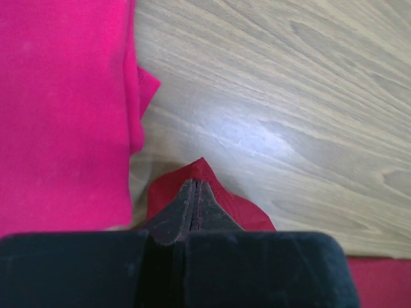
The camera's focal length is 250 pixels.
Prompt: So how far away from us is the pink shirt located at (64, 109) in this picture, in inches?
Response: About 5.8 in.

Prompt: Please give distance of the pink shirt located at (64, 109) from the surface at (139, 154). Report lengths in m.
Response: approx 0.078 m

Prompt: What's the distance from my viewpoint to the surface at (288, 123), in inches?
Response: Approximately 9.9 in.

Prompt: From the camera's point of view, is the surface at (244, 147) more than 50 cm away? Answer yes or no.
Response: no

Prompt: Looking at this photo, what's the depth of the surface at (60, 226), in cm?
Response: The depth is 16.3 cm.

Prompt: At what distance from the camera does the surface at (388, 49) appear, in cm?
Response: The depth is 26.5 cm.

